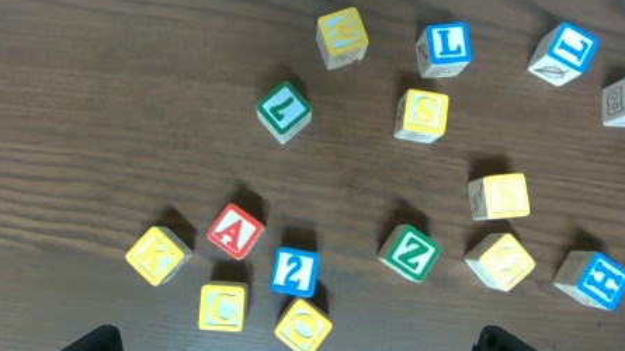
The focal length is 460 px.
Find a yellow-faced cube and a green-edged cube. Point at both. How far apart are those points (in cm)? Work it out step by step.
Yellow-faced cube: pixel (305, 325), depth ~ 30.9 cm
Green-edged cube: pixel (410, 252), depth ~ 31.4 cm
Gap in the image plane ~ 8.7 cm
Depth gap = 31.4 - 30.9 = 0.5 cm
Total distance = sqrt(gap in the image plane**2 + depth gap**2) = sqrt(8.7**2 + 0.5**2) = 8.7 cm
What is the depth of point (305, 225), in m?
0.346
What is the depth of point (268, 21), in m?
0.363
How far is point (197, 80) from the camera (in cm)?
35.8
